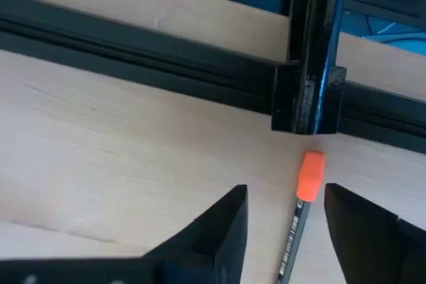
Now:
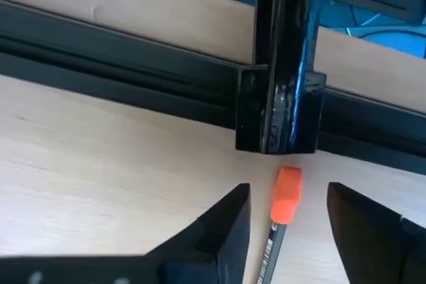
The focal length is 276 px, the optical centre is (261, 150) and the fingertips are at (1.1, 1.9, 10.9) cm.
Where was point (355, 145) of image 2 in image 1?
[372, 129]
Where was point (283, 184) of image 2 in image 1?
[308, 166]
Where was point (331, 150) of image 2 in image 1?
[351, 133]
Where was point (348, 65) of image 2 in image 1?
[364, 62]
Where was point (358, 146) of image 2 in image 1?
[375, 130]
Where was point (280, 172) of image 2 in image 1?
[305, 155]
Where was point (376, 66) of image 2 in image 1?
[388, 63]
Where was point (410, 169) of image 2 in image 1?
[421, 150]
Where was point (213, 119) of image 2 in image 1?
[254, 106]
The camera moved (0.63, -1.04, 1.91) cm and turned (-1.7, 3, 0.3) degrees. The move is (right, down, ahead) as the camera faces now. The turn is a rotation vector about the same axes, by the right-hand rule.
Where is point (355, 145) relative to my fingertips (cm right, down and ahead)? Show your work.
Match in image 1: (372, 129)
Lens distortion: small
Corrected for the turn = (372, 129) rotated by (1.7, -3, -0.3) degrees = (356, 121)
Disparity in y = 121 − 145 = -24 px
Pixels from centre = 121 − 150 = -29 px
Depth = (focal length × move down − pixels from centre × move ahead) ÷ disparity = (276 × (-1.04) − (-29) × 1.91) ÷ (-24) = (-287.04 − (-55.39)) ÷ (-24) = -231.65 ÷ (-24) = 9.7 cm
Right of the camera = (x − centre x) × depth ÷ focal length = (355 − 261) × 9.7 ÷ 276 = 3.3 cm
Down from the camera = (y − centre y) × depth ÷ focal length = (145 − 150) × 9.7 ÷ 276 = -0.2 cm
Offset = (right, down, depth) − fingertips = (3.3, -0.2, 9.7) − (1.1, 1.9, 10.9) = (2.2, -2.1, -1.2) cm
Between the fingers? no
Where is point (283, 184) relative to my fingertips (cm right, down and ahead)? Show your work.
Match in image 1: (308, 166)
Lens distortion: small
Corrected for the turn = (308, 166) rotated by (1.7, -3, -0.3) degrees = (293, 157)
Disparity in y = 157 − 184 = -27 px
Pixels from centre = 157 − 150 = 7 px
Depth = (focal length × move down − pixels from centre × move ahead) ÷ disparity = (276 × (-1.04) − 7 × 1.91) ÷ (-27) = (-287.04 − 13.37) ÷ (-27) = -300.41 ÷ (-27) = 11.1 cm
Right of the camera = (x − centre x) × depth ÷ focal length = (283 − 261) × 11.1 ÷ 276 = 0.9 cm
Down from the camera = (y − centre y) × depth ÷ focal length = (184 − 150) × 11.1 ÷ 276 = 1.4 cm
Offset = (right, down, depth) − fingertips = (0.9, 1.4, 11.1) − (1.1, 1.9, 10.9) = (-0.2, -0.5, 0.2) cm
Between the fingers? yes
